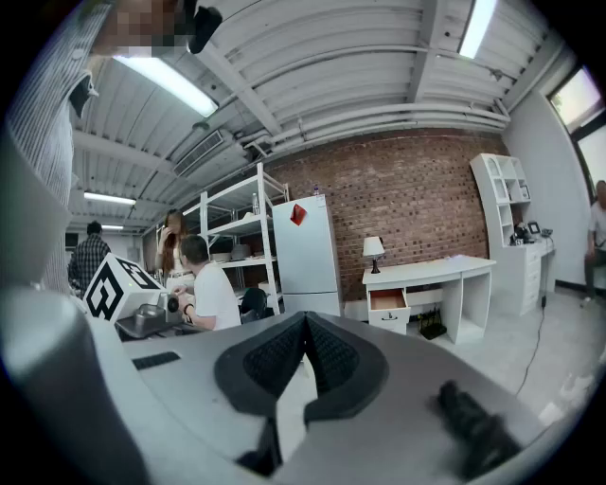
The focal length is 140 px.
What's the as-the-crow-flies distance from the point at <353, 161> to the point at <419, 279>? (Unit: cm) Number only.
160.3
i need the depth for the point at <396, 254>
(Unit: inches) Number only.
60.8
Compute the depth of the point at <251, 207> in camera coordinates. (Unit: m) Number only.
2.158
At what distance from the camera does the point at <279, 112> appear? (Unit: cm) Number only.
159.5
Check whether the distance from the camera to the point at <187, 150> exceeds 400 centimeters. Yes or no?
No.
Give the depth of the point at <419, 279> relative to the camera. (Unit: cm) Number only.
96.8
